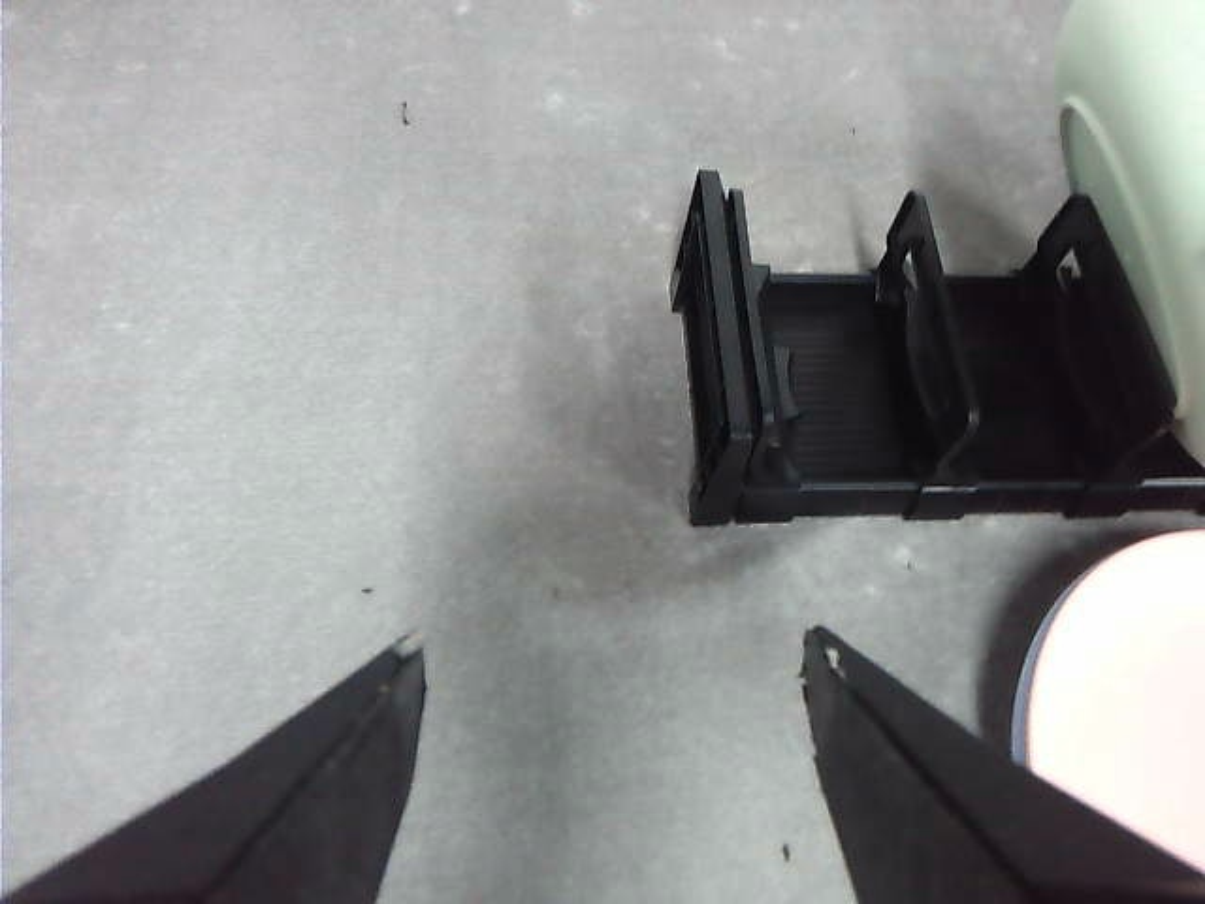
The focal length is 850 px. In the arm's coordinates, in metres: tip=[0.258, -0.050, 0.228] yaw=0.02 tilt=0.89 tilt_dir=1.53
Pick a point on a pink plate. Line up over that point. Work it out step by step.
Pink plate: pixel (1130, 699)
Going straight down, the gripper lands at: (580, 837)
Offset right in the picture ~ 0.212 m
Offset up in the picture ~ 0.049 m
Picture right, in the arm's axes = (cos(yaw), sin(yaw)) = (cos(0.02), sin(0.02)) = (1.000, 0.020)
Picture up, in the arm's axes = (-sin(yaw), cos(yaw)) = (-0.020, 1.000)
Move = offset right * picture right + offset up * picture up = 0.212 * (1.000, 0.020) + 0.049 * (-0.020, 1.000) = (0.211, 0.053) m
Goal = tip + move = (0.258, -0.050) + (0.211, 0.053) = (0.469, 0.003) m
Length of the move = sqrt(0.211**2 + 0.053**2) = 0.218 m
Already lined up (within 0.02 m)? 0.218 >= 0.02, so no
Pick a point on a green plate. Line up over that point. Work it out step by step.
Green plate: pixel (1140, 170)
Going straight down, the gripper lands at: (580, 837)
Offset right in the picture ~ 0.169 m
Offset up in the picture ~ 0.176 m
Picture right, in the arm's axes = (cos(yaw), sin(yaw)) = (cos(0.02), sin(0.02)) = (1.000, 0.020)
Picture up, in the arm's axes = (-sin(yaw), cos(yaw)) = (-0.020, 1.000)
Move = offset right * picture right + offset up * picture up = 0.169 * (1.000, 0.020) + 0.176 * (-0.020, 1.000) = (0.165, 0.179) m
Goal = tip + move = (0.258, -0.050) + (0.165, 0.179) = (0.423, 0.129) m
Length of the move = sqrt(0.165**2 + 0.179**2) = 0.243 m
Already lined up (within 0.02 m)? 0.243 >= 0.02, so no
